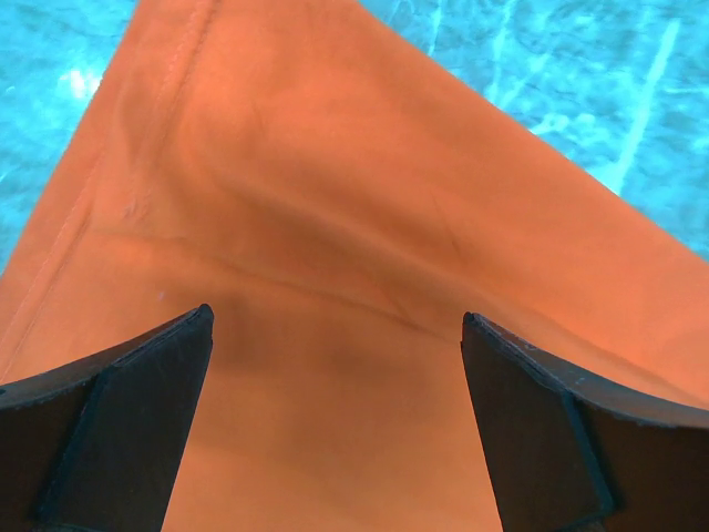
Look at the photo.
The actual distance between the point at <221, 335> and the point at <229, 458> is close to six centimetres.
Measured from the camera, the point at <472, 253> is twenty-one centimetres away.
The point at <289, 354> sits twenty centimetres from the camera.
